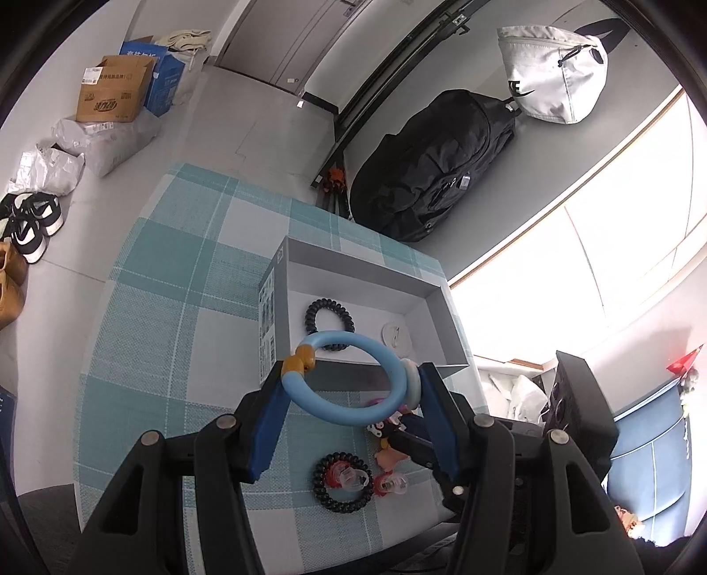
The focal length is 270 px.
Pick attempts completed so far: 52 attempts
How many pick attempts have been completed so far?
So far, 52 attempts have been completed.
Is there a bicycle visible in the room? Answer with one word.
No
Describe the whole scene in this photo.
A black two-fingered gripper holds a light blue ring over a table covered with a teal and white checked cloth. An open box sits on the table with a black coiled band inside, and another coiled band lies nearby. Bags hang on the wall behind, and shoes, plastic bags and cardboard boxes are on the tiled floor.
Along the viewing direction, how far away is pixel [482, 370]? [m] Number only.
1.216
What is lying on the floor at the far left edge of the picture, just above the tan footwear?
Black and white shoes
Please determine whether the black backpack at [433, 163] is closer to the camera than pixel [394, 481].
no
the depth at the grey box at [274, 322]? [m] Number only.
0.179
